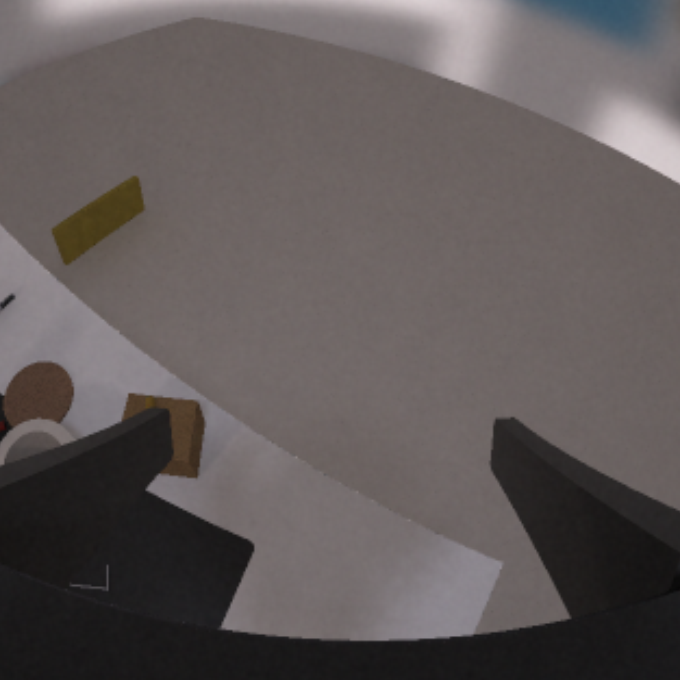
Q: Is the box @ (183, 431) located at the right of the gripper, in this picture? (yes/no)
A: no
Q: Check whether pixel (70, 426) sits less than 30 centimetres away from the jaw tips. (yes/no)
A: no
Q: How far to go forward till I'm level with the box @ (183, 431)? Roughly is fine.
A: Approx. 0.25 metres.
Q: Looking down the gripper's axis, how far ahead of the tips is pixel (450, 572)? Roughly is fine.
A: Around 0.23 metres forward.
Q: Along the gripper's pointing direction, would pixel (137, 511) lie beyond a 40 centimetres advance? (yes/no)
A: no
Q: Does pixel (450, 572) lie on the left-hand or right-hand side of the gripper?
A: Pretty sure it's right.
